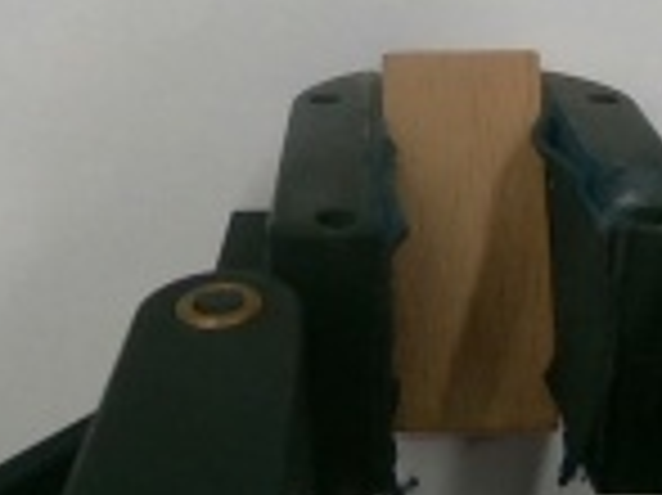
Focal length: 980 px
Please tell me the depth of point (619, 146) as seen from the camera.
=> approximately 88 mm
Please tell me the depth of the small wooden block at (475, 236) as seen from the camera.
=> approximately 96 mm
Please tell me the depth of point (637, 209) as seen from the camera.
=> approximately 80 mm
